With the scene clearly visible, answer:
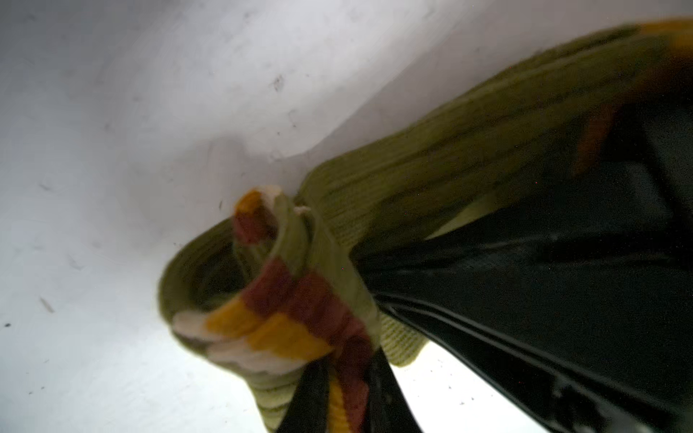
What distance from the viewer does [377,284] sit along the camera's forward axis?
0.086 m

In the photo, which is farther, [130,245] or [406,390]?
[406,390]

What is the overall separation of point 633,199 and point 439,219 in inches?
1.77

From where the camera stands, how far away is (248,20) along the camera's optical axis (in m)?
0.067

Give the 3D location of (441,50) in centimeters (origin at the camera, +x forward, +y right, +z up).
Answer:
(7.2, 2.8, 4.4)

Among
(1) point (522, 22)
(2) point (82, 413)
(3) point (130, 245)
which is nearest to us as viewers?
(1) point (522, 22)

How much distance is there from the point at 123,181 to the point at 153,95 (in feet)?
0.100

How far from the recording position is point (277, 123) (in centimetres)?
7.8

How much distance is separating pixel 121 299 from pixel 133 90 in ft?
0.261

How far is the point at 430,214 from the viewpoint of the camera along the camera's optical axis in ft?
0.282

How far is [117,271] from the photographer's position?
0.096 meters

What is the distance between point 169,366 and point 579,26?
20.0 centimetres

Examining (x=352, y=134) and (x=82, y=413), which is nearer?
(x=352, y=134)

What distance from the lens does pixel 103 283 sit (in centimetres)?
9.8

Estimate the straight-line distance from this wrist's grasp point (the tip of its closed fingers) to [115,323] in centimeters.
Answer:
10.0

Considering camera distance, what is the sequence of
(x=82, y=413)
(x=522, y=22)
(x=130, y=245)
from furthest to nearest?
(x=82, y=413) → (x=130, y=245) → (x=522, y=22)

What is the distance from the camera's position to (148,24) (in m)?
0.067

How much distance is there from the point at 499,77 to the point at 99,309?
17.2cm

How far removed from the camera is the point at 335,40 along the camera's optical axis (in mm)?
70

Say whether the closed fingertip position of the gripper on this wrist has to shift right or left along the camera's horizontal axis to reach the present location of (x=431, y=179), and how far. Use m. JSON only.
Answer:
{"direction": "right", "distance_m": 0.030}

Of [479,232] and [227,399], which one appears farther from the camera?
[227,399]

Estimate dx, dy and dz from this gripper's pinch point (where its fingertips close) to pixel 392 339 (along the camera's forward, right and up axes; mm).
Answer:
(8, 20, 0)

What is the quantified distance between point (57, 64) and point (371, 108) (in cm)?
9.2

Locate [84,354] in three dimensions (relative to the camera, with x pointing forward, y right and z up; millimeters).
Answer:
(111, -120, -61)

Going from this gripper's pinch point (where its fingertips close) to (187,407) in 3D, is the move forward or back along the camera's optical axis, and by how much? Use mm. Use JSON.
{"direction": "forward", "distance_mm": 35}

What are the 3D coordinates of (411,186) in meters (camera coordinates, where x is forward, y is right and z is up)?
(0.082, 0.022, 0.008)

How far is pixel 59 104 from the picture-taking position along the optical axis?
0.240ft
